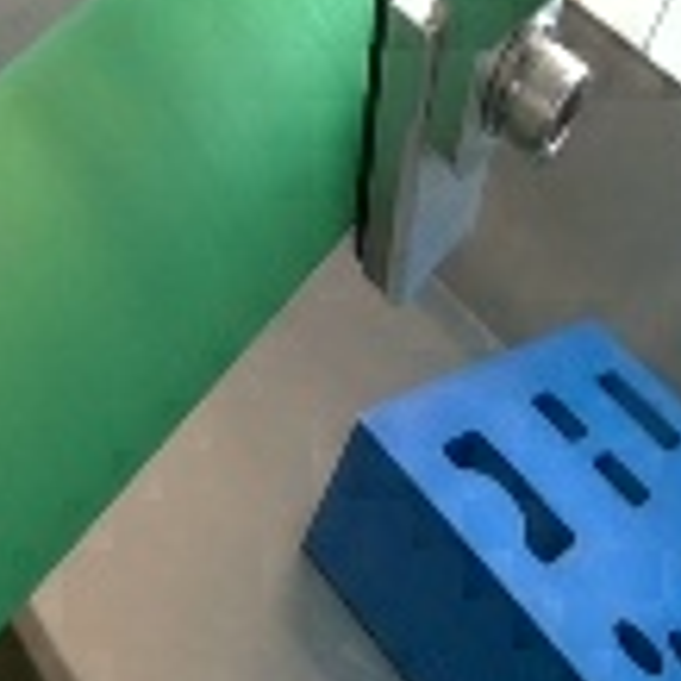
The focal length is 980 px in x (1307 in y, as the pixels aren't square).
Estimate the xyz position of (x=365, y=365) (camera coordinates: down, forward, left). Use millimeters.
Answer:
(9, 502, -12)

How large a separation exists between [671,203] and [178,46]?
492mm

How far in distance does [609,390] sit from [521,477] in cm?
13.9

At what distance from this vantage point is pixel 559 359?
1.585ft

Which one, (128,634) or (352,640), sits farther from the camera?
(352,640)

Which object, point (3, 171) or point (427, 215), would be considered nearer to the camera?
point (3, 171)

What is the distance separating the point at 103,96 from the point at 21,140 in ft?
0.034

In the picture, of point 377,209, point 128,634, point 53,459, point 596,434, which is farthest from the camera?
point 596,434

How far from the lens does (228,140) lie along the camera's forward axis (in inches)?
4.52

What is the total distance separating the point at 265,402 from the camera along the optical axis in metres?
0.434

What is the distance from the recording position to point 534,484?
0.387 metres

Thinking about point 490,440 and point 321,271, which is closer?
point 490,440

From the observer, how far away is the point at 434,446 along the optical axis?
37.0 centimetres

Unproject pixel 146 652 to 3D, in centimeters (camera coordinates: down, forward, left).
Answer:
(7.4, 30.6, 6.2)

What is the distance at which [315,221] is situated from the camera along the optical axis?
0.125 metres

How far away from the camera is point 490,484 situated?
0.371 m

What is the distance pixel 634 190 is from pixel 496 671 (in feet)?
0.982

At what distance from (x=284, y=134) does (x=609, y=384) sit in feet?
1.360

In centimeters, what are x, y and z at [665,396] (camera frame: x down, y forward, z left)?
(2.1, 52.0, -16.6)

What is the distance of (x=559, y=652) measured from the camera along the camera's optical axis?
12.73 inches

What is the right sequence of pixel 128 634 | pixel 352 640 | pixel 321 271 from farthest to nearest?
1. pixel 321 271
2. pixel 352 640
3. pixel 128 634

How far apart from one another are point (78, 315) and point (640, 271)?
504mm

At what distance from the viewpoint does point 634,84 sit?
573mm
